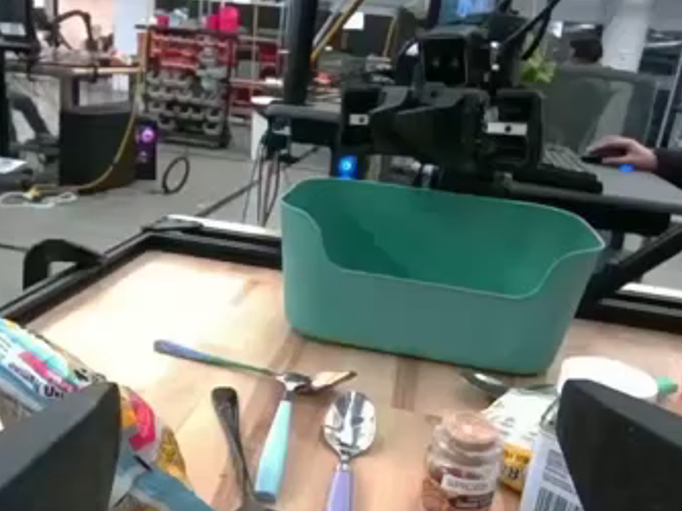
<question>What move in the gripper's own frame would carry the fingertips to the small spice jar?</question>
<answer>You'd move 3 inches to the right, 6 inches down and 8 inches forward.</answer>
